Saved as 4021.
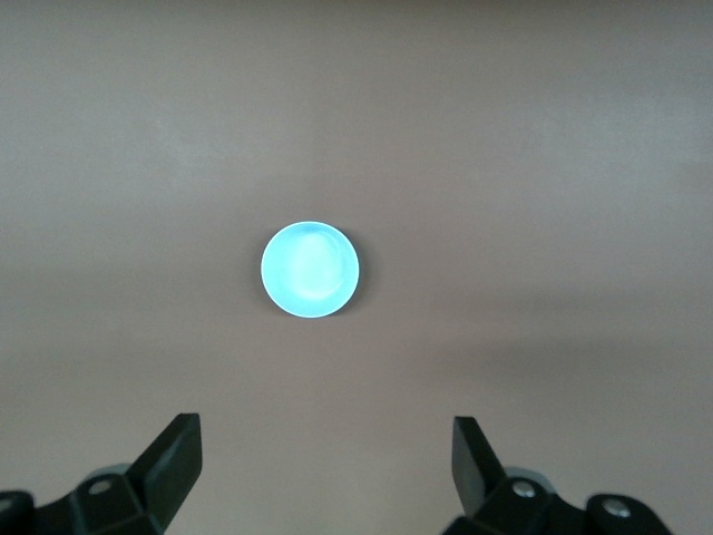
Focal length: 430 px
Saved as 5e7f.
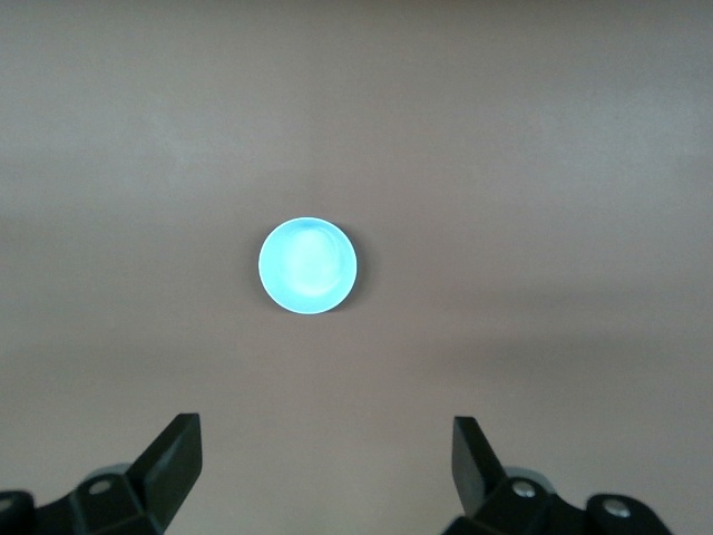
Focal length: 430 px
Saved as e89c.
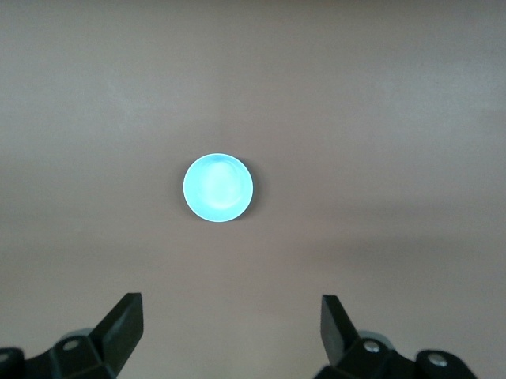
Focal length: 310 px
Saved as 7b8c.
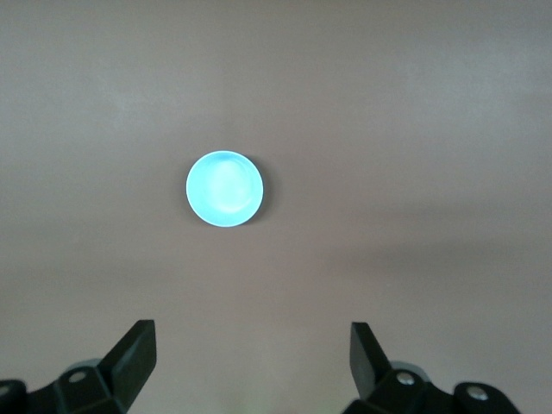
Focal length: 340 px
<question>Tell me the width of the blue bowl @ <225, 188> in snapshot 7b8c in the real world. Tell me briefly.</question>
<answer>0.123 m or so.</answer>
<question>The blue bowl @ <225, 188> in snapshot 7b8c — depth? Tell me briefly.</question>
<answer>Depth: 0.559 m.</answer>
